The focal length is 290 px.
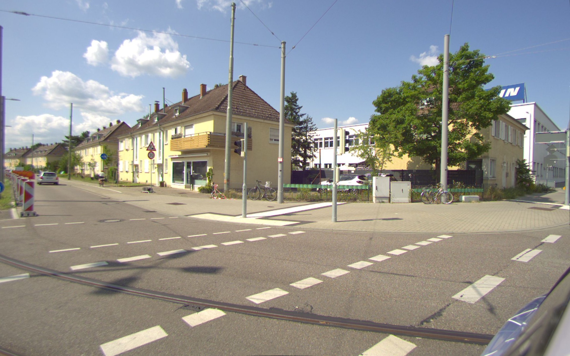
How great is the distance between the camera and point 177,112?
30998 mm

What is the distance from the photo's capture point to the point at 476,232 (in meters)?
8.59

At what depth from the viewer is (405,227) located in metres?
9.06

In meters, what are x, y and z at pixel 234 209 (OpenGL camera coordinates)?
(-2.08, -1.49, -13.27)

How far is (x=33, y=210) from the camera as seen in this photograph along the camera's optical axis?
11735mm

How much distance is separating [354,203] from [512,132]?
18.6 metres

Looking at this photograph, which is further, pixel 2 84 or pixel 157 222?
pixel 2 84

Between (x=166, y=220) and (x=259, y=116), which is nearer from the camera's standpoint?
(x=166, y=220)

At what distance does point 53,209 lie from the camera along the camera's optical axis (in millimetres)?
12368

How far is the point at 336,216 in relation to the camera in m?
11.2

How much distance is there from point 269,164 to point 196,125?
288 inches

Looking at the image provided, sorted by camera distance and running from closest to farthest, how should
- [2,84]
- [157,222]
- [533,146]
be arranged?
[157,222], [2,84], [533,146]

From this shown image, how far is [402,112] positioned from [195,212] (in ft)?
44.4

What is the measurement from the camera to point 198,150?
25249 millimetres

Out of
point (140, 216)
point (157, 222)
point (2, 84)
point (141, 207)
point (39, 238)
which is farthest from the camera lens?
point (2, 84)

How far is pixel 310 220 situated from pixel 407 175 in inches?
627

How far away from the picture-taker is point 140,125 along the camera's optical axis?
39293mm

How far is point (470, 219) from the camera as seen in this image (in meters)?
10.8

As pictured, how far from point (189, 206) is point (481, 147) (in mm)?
17594

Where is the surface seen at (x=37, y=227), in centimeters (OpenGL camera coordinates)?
(-690, -144, -837)

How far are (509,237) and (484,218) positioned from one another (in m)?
3.45

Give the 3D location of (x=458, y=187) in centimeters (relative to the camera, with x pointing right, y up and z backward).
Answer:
(1007, -72, -1675)

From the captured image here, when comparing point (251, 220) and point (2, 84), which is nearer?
point (251, 220)
